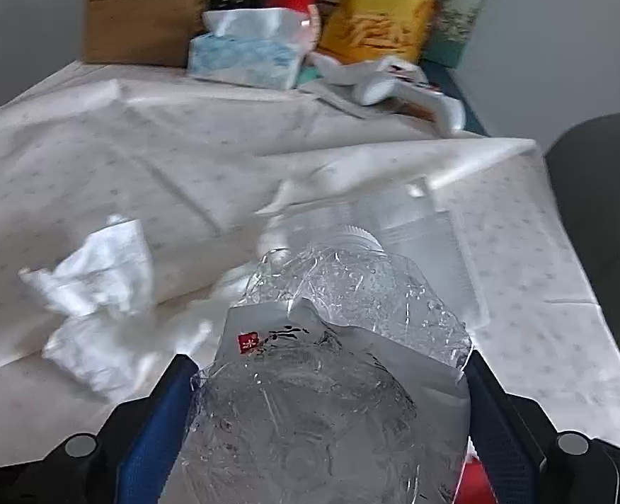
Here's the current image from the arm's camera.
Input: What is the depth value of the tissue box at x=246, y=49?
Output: Depth: 504 mm.
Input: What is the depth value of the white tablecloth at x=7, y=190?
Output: Depth: 307 mm.
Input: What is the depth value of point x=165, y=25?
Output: Depth: 513 mm.
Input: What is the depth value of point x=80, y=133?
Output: Depth: 387 mm.
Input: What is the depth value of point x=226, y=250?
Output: Depth: 297 mm.
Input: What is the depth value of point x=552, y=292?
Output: Depth: 350 mm.
